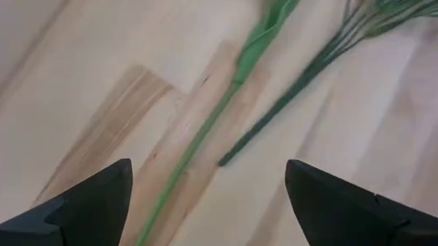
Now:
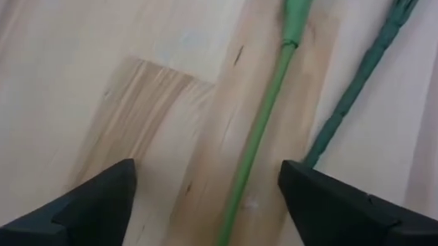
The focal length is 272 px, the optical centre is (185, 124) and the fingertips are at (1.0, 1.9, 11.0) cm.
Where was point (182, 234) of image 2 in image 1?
[142, 183]
